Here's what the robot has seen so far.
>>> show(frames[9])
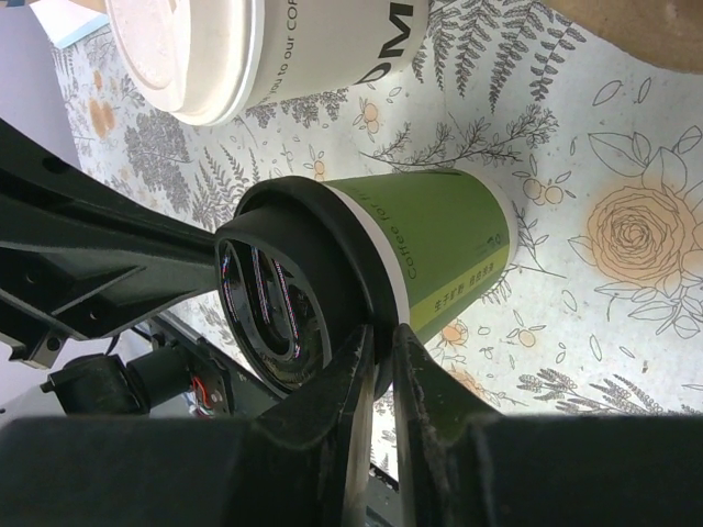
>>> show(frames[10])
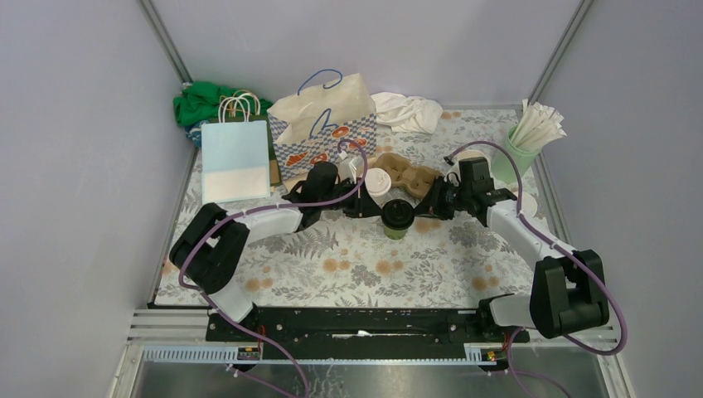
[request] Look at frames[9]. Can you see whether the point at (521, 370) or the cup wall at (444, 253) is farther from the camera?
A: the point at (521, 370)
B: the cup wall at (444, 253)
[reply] A
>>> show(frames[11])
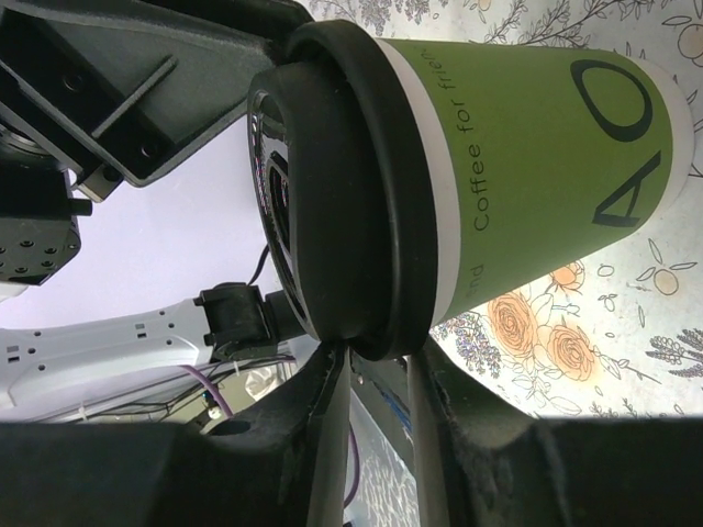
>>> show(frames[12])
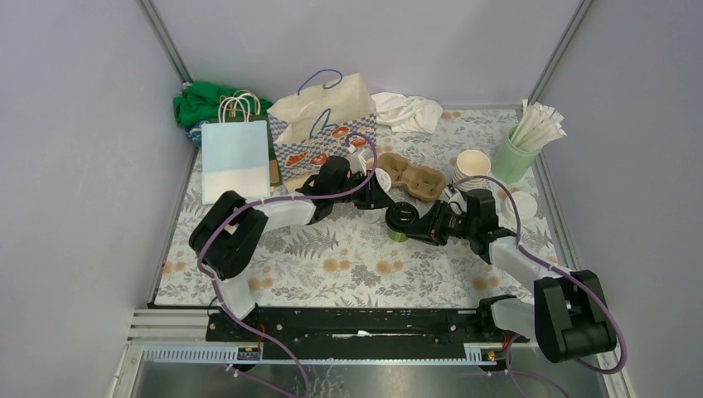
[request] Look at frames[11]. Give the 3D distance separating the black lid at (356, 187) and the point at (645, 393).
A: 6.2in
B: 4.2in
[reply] A
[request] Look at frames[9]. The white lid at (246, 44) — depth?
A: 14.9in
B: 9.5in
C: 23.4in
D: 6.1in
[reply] D
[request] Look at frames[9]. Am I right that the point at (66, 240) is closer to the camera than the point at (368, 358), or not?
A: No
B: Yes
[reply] A
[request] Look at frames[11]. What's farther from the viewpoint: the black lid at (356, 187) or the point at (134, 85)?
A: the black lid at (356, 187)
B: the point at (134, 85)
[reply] B
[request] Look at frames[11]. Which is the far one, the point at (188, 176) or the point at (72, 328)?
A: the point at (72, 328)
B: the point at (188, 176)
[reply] B
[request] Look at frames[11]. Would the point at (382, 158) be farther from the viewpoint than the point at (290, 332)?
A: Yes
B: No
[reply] B
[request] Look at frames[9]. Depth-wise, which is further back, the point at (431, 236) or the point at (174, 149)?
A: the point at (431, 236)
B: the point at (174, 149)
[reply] B
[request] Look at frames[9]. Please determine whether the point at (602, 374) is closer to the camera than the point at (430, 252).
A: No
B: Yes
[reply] A
